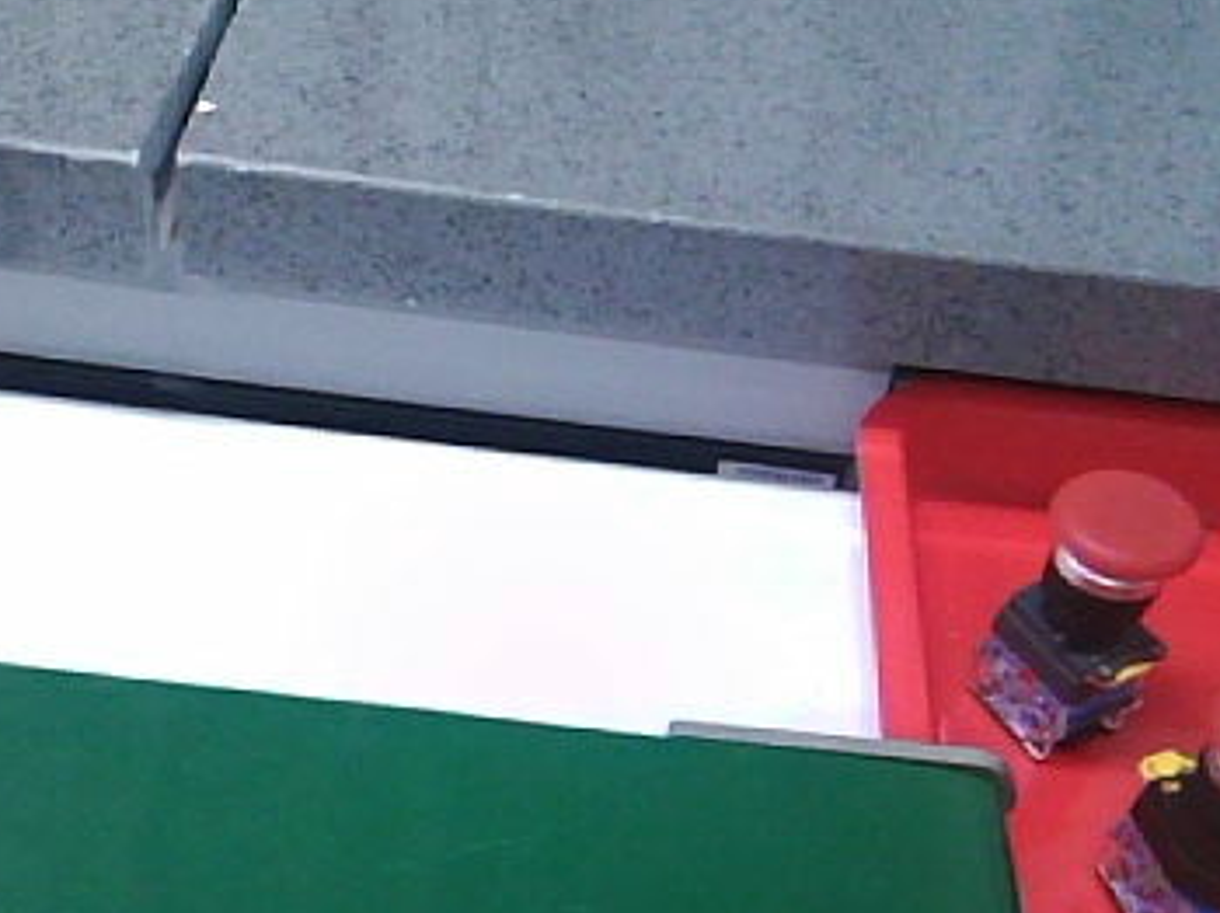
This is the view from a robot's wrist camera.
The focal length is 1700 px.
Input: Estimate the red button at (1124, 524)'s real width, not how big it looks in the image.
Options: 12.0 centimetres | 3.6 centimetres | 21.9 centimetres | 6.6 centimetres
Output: 3.6 centimetres
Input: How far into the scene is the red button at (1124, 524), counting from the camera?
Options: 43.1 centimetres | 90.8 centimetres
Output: 43.1 centimetres
